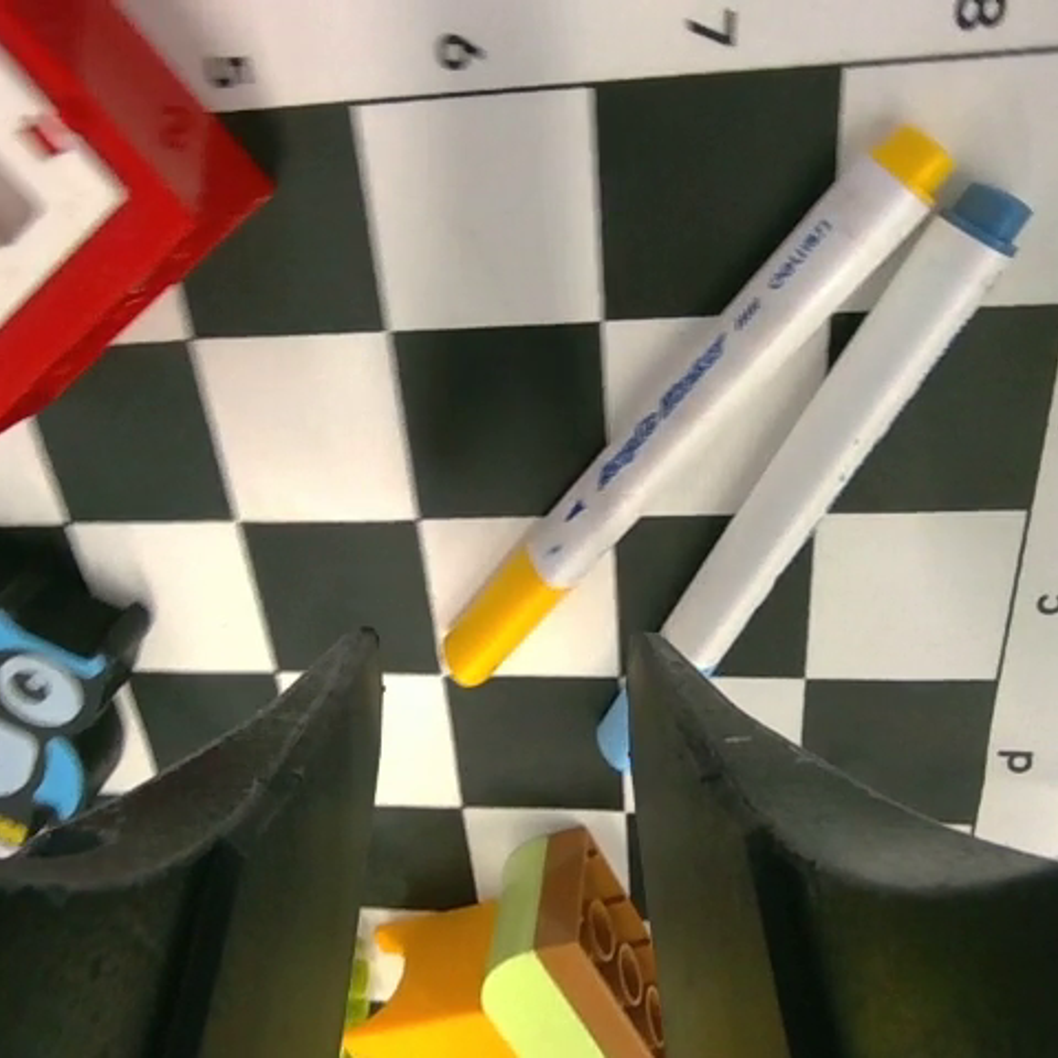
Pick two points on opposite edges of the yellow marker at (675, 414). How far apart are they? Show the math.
Real size ≈ 12.4 cm
Endpoints: (445, 658), (934, 141)
Size in pixels = √((934 − 445)² + (658 − 141)²) = 712 px
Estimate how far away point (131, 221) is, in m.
0.129
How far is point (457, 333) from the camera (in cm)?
16.4
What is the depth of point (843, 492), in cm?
17.0
